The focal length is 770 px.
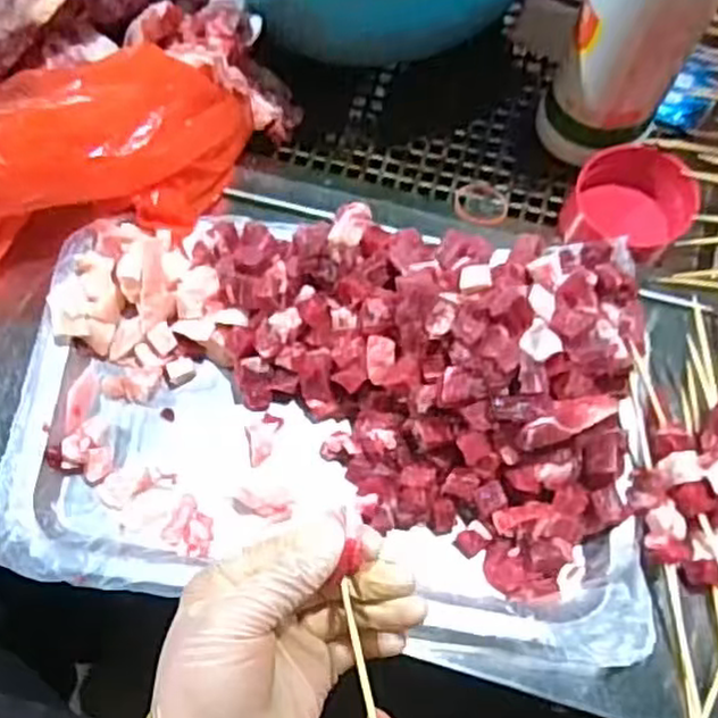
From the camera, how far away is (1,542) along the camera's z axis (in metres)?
0.341

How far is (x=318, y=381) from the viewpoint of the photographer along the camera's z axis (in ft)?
1.328

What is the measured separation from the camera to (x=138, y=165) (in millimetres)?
428

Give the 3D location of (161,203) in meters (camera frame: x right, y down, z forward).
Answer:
(-0.110, -0.080, 0.435)

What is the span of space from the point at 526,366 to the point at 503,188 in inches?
7.29

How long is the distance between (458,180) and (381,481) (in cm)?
21.5

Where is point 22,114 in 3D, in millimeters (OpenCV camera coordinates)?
(-168, -117, 393)

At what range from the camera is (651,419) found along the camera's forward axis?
1.371ft

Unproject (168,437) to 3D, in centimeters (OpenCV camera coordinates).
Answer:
(-10.3, 4.3, 40.5)

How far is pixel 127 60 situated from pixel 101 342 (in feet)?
0.458

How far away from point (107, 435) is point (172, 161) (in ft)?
0.495

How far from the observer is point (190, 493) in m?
0.391

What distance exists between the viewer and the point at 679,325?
1.516 feet

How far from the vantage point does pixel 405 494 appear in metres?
0.391

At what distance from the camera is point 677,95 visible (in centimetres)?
55.2

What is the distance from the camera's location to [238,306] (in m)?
0.415

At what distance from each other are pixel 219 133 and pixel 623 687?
358 mm

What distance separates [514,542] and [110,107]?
29.5 cm
